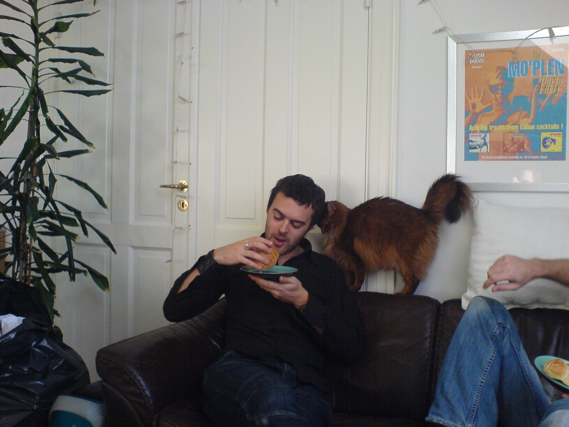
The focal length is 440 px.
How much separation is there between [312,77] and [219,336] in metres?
1.23

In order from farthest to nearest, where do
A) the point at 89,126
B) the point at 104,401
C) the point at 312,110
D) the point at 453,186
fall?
the point at 89,126, the point at 312,110, the point at 453,186, the point at 104,401

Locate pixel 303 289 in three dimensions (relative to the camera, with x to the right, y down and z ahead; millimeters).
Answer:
(58, 234, 1356)

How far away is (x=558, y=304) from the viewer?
4.81ft

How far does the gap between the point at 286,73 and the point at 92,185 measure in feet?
4.16

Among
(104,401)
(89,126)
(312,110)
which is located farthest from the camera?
(89,126)

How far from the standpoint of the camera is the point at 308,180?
65.6 inches

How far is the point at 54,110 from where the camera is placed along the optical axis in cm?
253

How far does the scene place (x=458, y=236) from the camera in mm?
1847

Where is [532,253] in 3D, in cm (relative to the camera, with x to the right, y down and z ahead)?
(83, 13, 147)

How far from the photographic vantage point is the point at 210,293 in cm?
151

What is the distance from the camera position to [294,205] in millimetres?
1573

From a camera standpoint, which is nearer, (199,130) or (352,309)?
(352,309)

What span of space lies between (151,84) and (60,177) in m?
0.78

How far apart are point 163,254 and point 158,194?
32 centimetres

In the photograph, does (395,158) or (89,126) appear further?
(89,126)

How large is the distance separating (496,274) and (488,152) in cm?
76

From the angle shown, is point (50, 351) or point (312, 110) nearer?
point (50, 351)

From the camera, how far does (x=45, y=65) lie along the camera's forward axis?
257cm

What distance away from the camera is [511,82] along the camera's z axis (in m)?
1.79

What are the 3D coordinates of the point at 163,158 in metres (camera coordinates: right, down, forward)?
(-0.64, -0.29, 2.34)

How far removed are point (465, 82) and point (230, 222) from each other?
124 centimetres

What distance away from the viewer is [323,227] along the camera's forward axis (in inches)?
72.5
